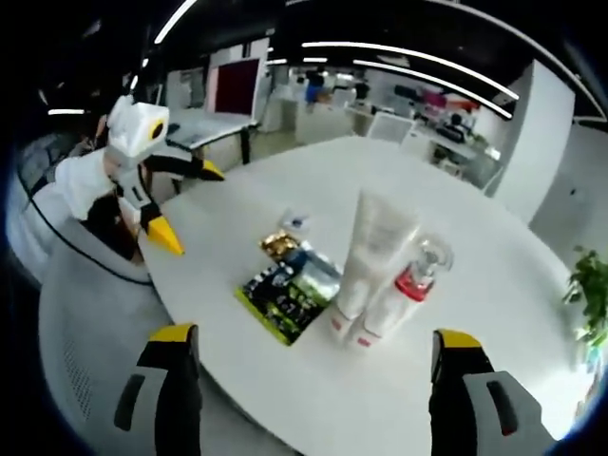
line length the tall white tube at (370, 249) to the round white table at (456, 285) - 29.3 centimetres
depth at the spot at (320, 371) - 21.5 centimetres
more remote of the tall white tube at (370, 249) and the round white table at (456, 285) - The round white table
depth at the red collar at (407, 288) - 17.4 centimetres
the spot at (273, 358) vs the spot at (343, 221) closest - The spot at (273, 358)
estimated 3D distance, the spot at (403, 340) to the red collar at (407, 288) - 13.8 centimetres
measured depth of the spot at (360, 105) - 236.8 centimetres
